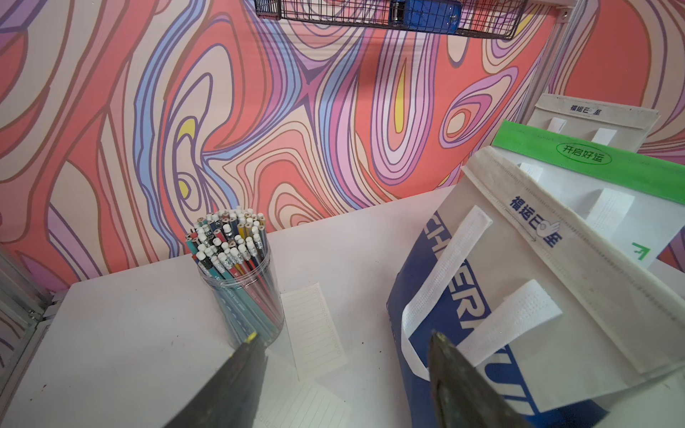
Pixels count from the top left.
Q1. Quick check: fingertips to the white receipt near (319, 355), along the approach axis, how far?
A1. 15.8 cm

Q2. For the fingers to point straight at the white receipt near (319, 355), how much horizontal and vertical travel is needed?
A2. 3.5 cm left, then 24.4 cm down

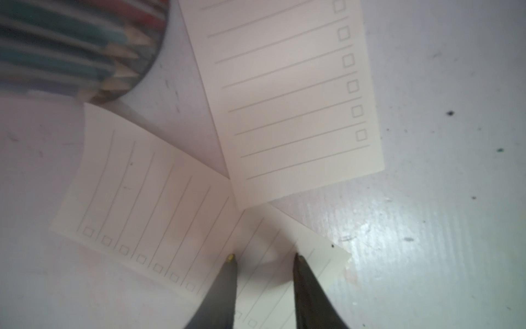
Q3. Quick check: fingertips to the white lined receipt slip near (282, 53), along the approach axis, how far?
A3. 2.6 cm

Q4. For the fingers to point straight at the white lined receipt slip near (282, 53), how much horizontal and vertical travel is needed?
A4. 0.8 cm right, then 9.1 cm up

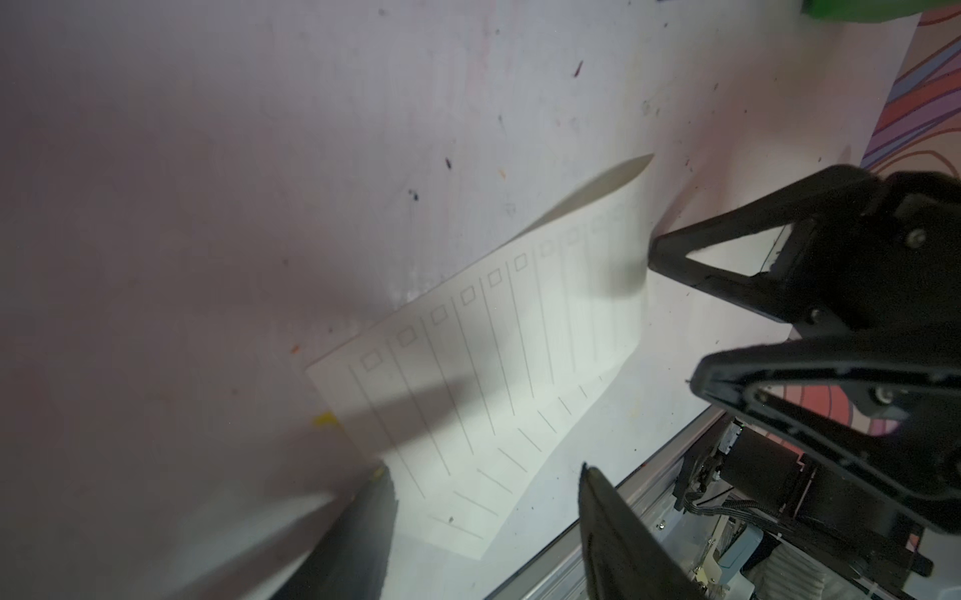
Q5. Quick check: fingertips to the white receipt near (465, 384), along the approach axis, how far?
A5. 1.7 cm

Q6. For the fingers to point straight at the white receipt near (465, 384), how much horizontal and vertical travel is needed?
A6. 0.5 cm left, then 2.0 cm up

